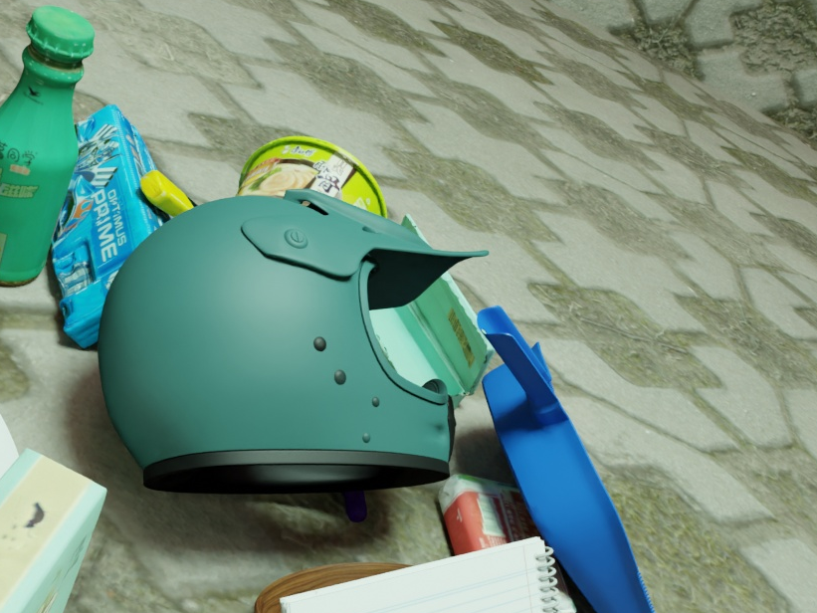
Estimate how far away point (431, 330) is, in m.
0.807
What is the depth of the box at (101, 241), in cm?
78.5
